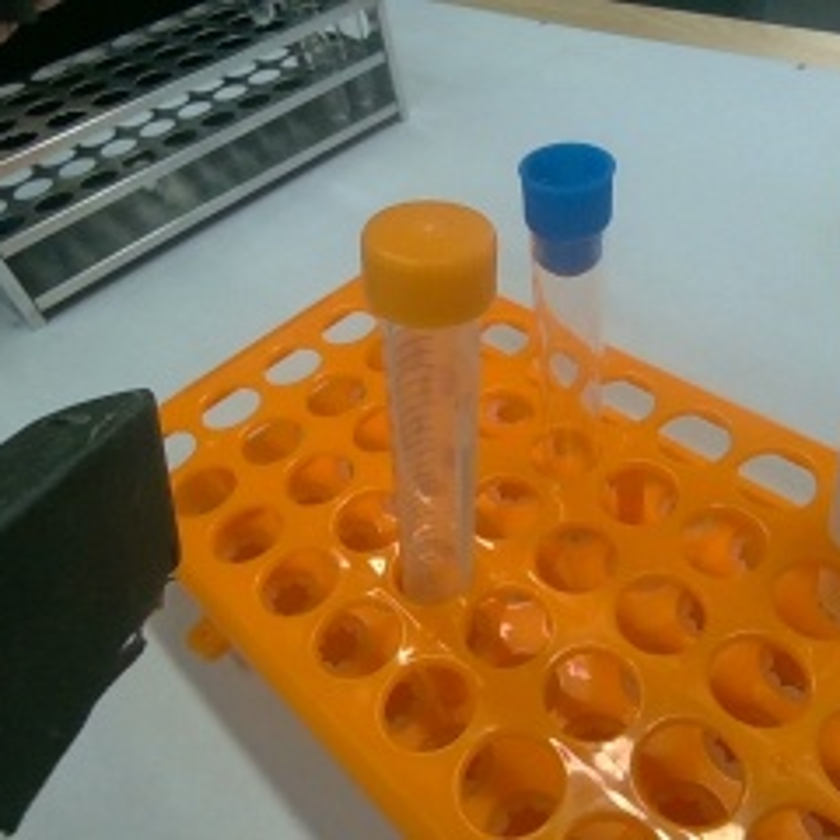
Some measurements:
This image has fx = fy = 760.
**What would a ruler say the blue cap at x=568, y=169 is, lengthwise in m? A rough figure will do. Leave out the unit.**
0.02

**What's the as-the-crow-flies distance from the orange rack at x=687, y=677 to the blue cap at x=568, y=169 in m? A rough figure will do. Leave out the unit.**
0.10

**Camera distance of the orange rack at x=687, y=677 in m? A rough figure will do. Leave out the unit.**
0.14

